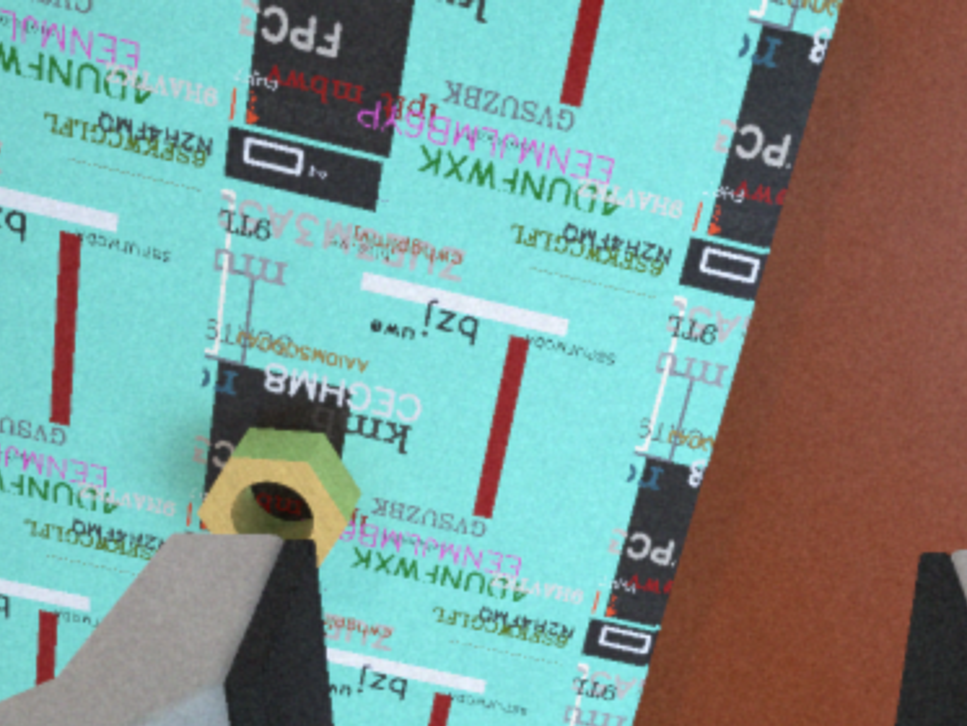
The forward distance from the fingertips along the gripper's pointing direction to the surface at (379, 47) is 17 cm.
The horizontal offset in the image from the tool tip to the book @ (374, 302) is 5 cm to the left.
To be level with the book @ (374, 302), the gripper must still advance 17 cm.
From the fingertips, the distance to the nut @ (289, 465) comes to 18 cm.
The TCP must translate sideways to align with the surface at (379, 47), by 4 cm to the left.
